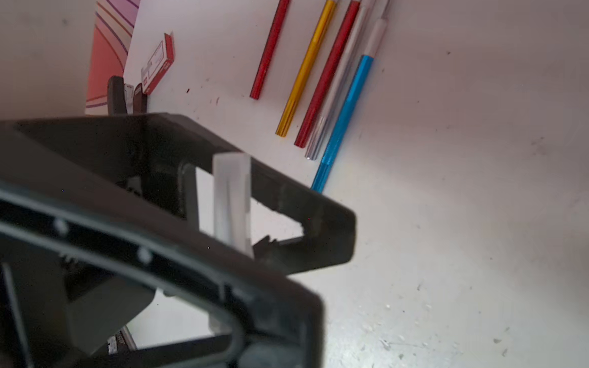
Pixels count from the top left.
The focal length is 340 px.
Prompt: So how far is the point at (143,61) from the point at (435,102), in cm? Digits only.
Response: 43.8

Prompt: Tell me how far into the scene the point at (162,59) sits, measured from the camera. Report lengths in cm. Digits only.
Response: 43.0

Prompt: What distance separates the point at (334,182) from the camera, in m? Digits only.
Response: 0.243

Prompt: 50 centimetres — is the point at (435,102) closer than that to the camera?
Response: yep

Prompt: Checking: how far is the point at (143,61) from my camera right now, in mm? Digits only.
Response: 497

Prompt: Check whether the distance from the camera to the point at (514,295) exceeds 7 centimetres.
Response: yep

